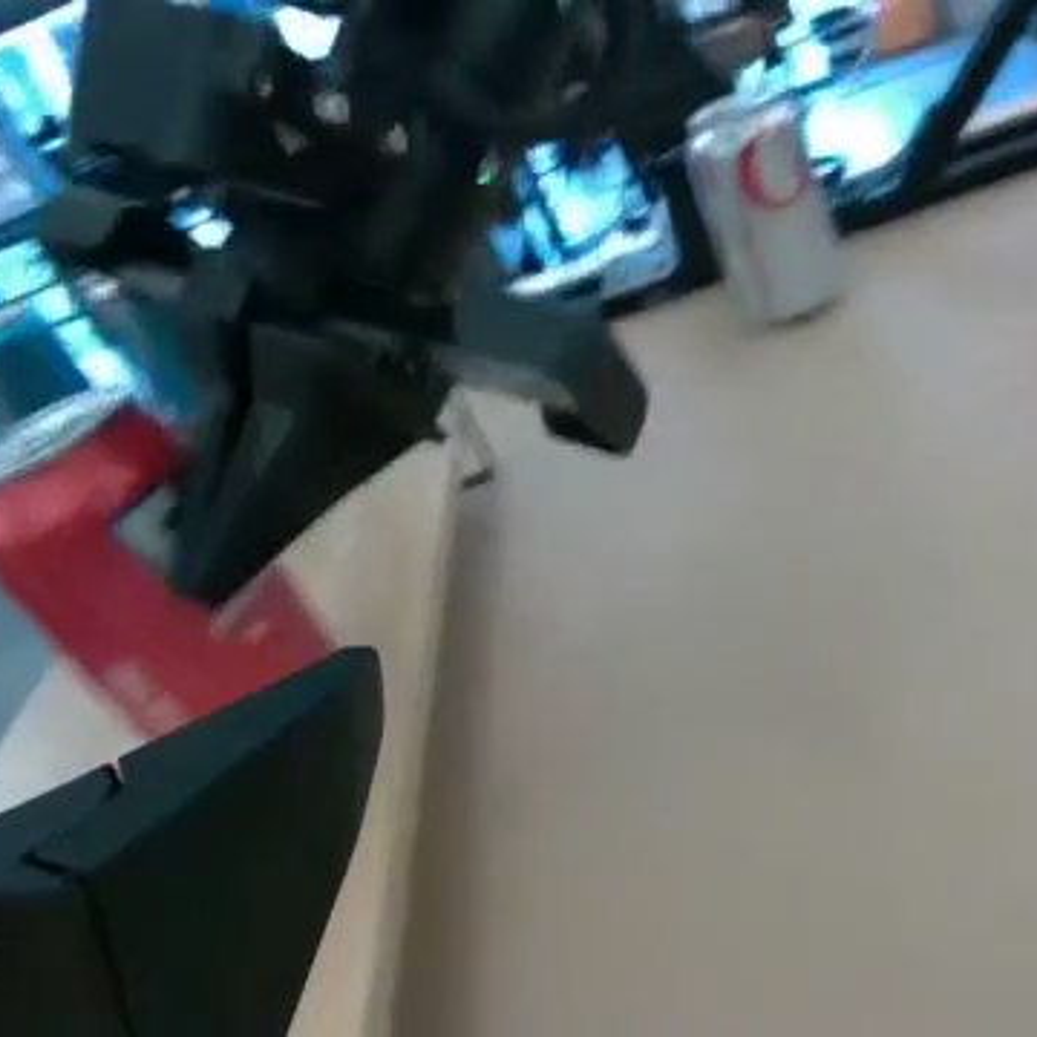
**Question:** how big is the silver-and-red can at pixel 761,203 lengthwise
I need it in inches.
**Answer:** 5.0 inches

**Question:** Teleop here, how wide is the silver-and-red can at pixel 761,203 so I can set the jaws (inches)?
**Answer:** 2.5 inches

